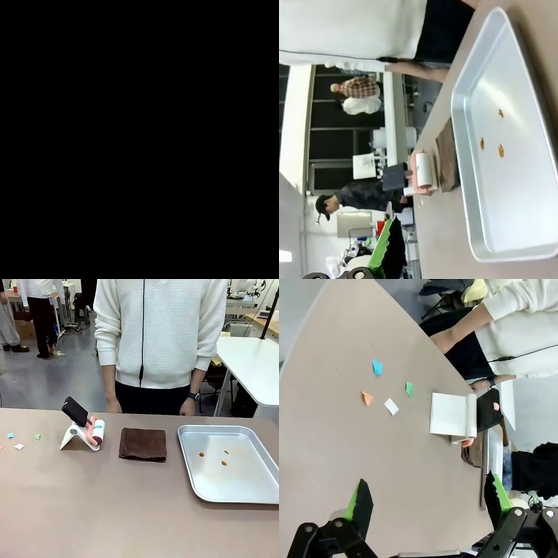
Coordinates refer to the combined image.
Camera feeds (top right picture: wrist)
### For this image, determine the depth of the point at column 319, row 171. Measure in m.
around 6.42 m

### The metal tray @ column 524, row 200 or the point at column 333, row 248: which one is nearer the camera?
the metal tray @ column 524, row 200

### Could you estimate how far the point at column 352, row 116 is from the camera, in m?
around 6.88 m

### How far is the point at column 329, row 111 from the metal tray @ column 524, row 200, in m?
around 6.79 m

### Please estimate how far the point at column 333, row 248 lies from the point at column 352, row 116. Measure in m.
around 3.07 m

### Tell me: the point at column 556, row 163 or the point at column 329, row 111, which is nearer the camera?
the point at column 556, row 163

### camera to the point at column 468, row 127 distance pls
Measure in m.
around 0.60 m

